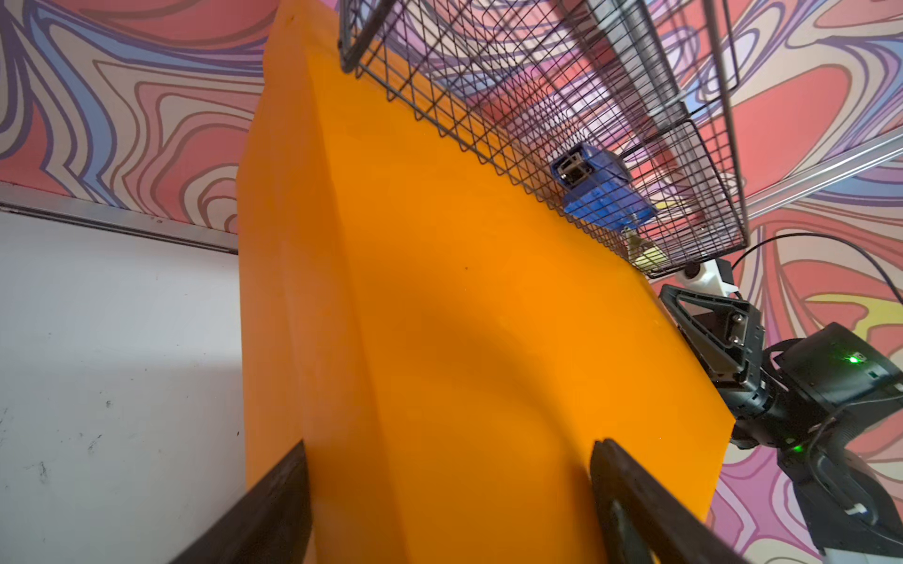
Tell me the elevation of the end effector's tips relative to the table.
13.6 inches.
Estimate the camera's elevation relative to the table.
16.8 inches.
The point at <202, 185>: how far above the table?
2.3 inches.
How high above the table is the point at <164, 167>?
2.6 inches.
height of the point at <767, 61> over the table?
21.2 inches.
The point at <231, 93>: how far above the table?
7.1 inches.
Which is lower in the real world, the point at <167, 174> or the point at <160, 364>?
The point at <160, 364>.
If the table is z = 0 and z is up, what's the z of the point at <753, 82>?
20.7 inches.
